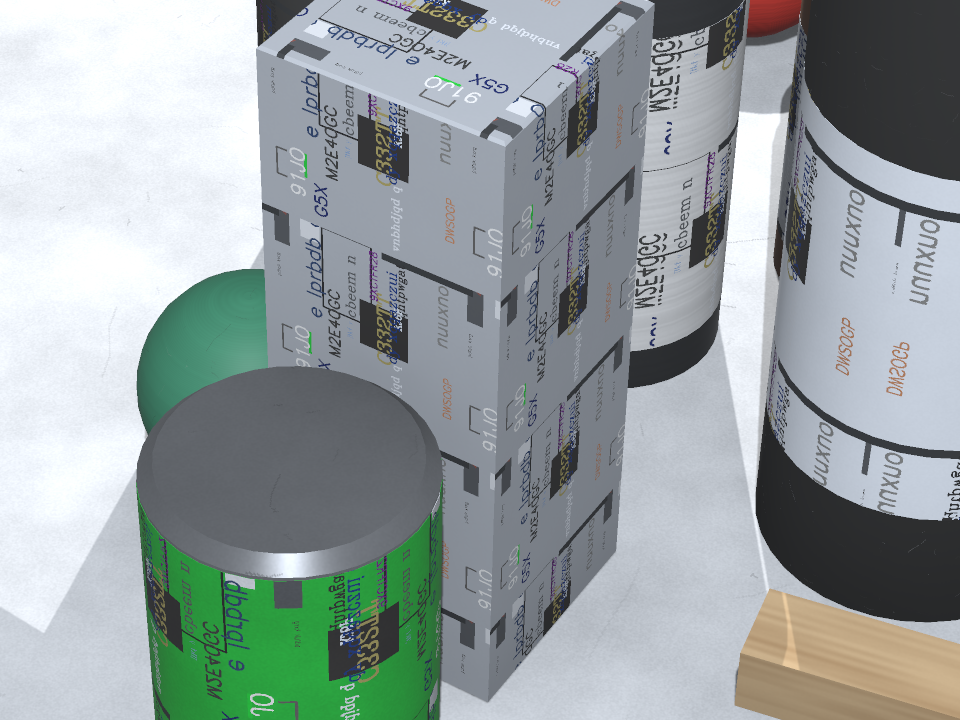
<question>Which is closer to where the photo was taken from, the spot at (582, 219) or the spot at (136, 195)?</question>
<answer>spot at (582, 219)</answer>
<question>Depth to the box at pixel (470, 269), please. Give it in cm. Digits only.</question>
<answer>69.5</answer>
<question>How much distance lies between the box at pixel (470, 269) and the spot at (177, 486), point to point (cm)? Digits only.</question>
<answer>8.7</answer>
